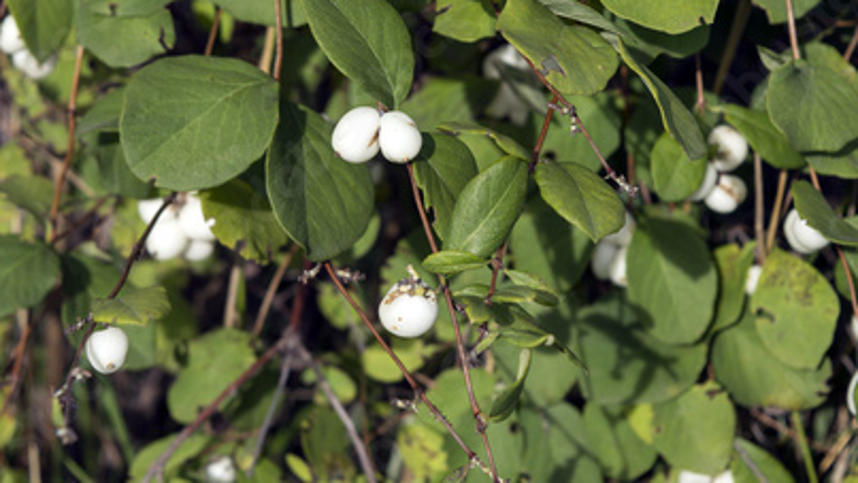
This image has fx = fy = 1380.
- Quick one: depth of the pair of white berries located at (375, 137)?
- The pair of white berries located at (375, 137) is at a depth of 30.9 cm.
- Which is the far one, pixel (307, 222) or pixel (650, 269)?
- Of pixel (307, 222) and pixel (650, 269), the one sitting further away is pixel (650, 269).
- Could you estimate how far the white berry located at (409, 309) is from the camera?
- The white berry located at (409, 309) lies at roughly 30.0 cm from the camera.
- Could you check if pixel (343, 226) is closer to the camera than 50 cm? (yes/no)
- yes
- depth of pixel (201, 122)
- The camera depth at pixel (201, 122) is 31.9 cm.
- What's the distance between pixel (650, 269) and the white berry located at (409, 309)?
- From pixel (650, 269) to the white berry located at (409, 309) it is 9.9 cm.
